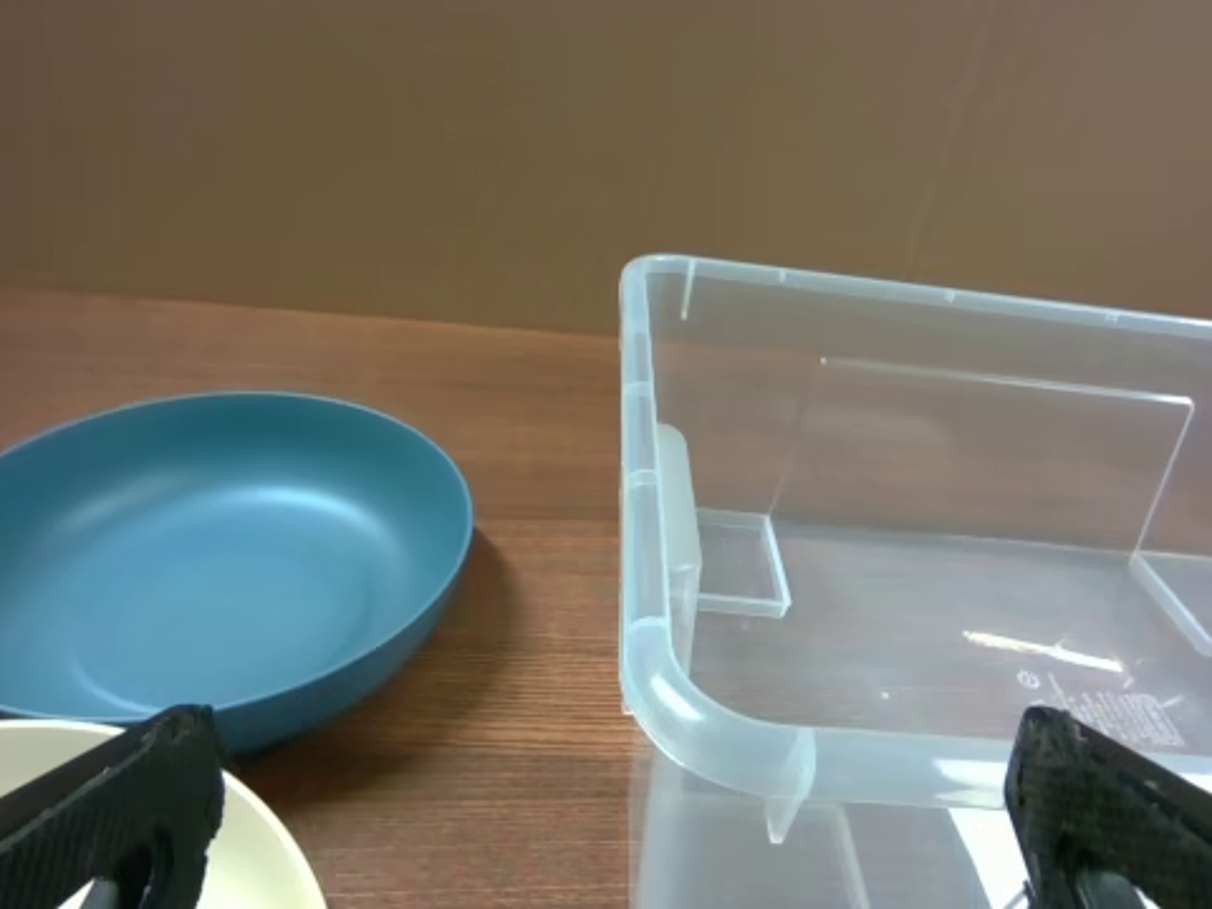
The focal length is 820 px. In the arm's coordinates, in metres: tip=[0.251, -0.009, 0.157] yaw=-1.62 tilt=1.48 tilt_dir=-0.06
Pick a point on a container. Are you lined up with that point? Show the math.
Container: at (998, 503)
Going straight down, the gripper lands: below the picture
Gap right in the picture: about 0.216 m
Gap up in the picture: about 0.290 m
Picture right, in the arm's axes = (cos(yaw), sin(yaw)) = (cos(-1.62), sin(-1.62)) = (-0.049, -0.999)
Picture up, in the arm's axes = (-sin(yaw), cos(yaw)) = (0.999, -0.049)
Move = gap right * picture right + gap up * picture up = 0.216 * (-0.049, -0.999) + 0.290 * (0.999, -0.049) = (0.279, -0.230) m
New position = tip + move = (0.251, -0.009) + (0.279, -0.230) = (0.530, -0.239) m
Distance to move = sqrt(0.279^2 + (-0.230)^2) = 0.362 m
Lined up (within 0.02 m)? 0.362 >= 0.02, so no
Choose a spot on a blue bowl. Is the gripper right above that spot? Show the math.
Blue bowl: at (200, 551)
Going straight down, the gripper lands: below the picture
Gap right in the picture: about -0.167 m
Gap up in the picture: about 0.223 m
Picture right, in the arm's axes = (cos(yaw), sin(yaw)) = (cos(-1.62), sin(-1.62)) = (-0.049, -0.999)
Picture up, in the arm's axes = (-sin(yaw), cos(yaw)) = (0.999, -0.049)
Move = gap right * picture right + gap up * picture up = -0.167 * (-0.049, -0.999) + 0.223 * (0.999, -0.049) = (0.231, 0.156) m
New position = tip + move = (0.251, -0.009) + (0.231, 0.156) = (0.482, 0.147) m
Distance to move = sqrt(0.231^2 + 0.156^2) = 0.279 m
Lined up (within 0.02 m)? 0.279 >= 0.02, so no
